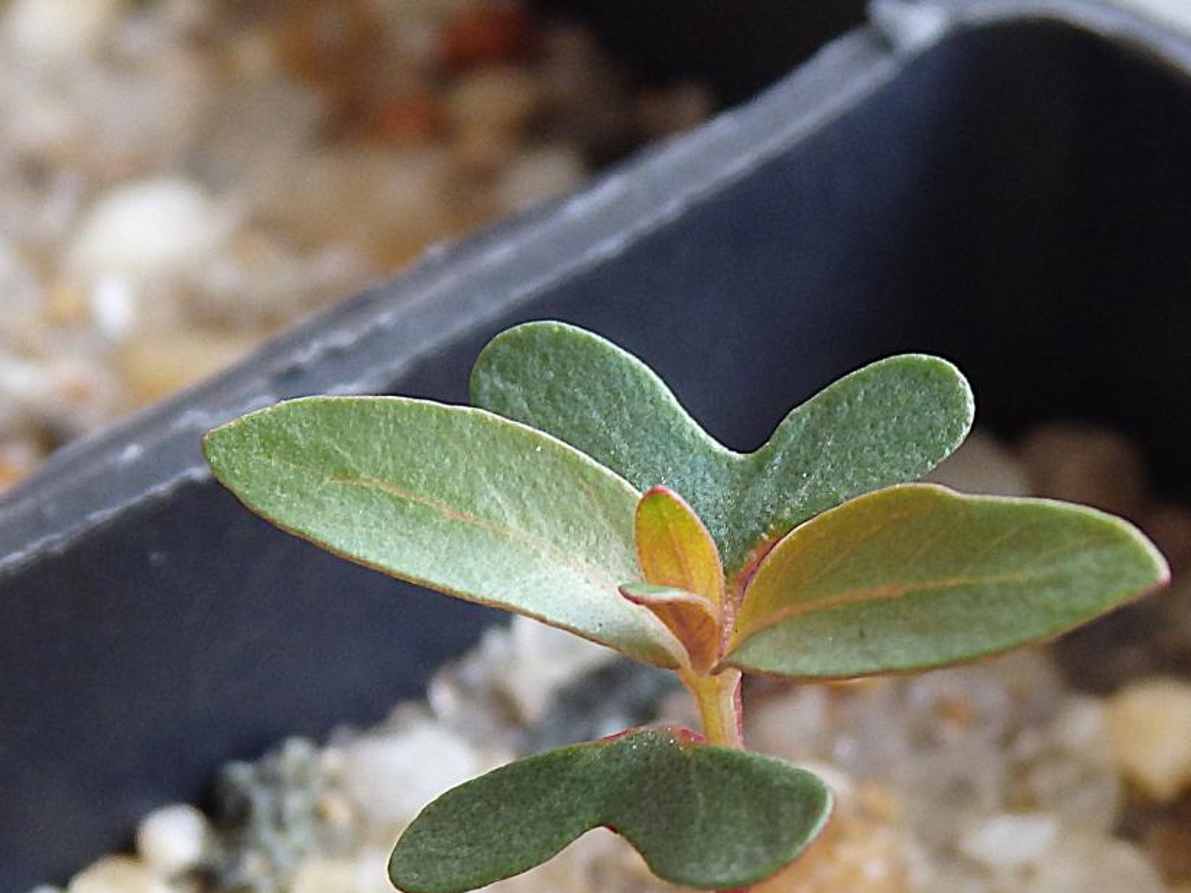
What's the depth of the seedling at (675, 596) in this frame? Report lengths in centimeters. A rough figure will do. Digits only.
6
